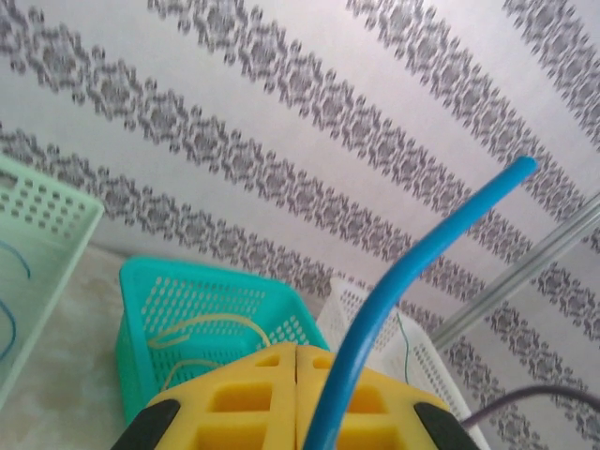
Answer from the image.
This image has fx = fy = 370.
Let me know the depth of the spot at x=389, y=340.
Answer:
~0.75 m
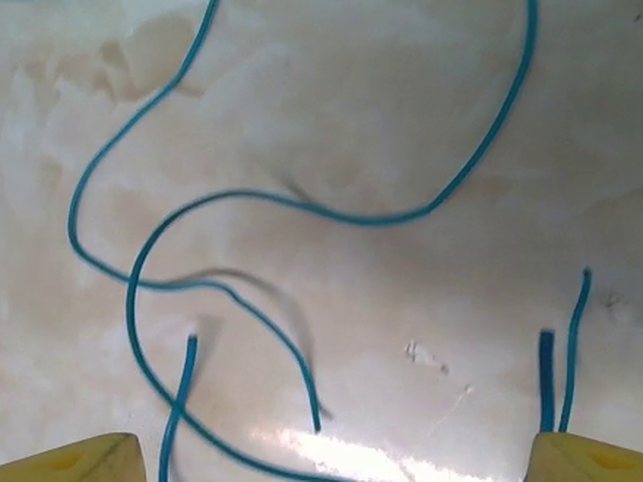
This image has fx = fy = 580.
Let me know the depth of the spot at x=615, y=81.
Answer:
~0.13 m
